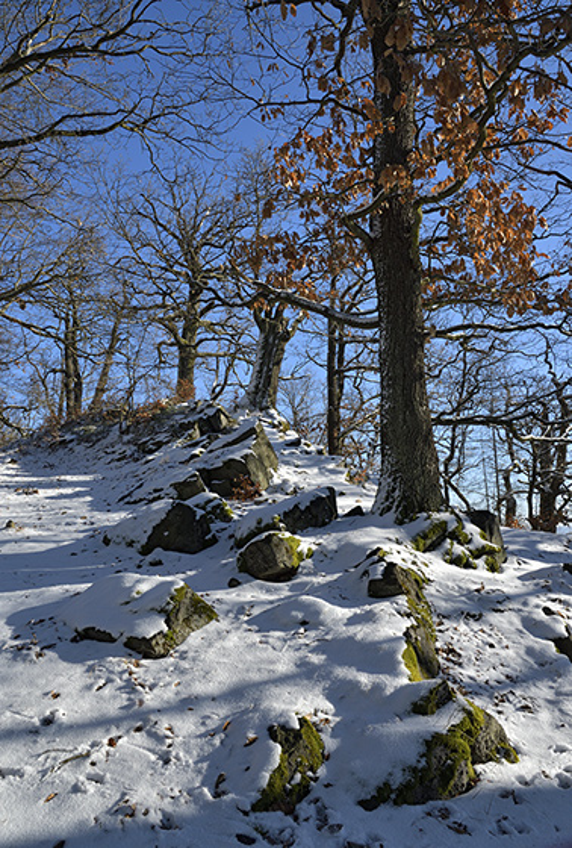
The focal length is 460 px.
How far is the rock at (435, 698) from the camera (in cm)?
312.1
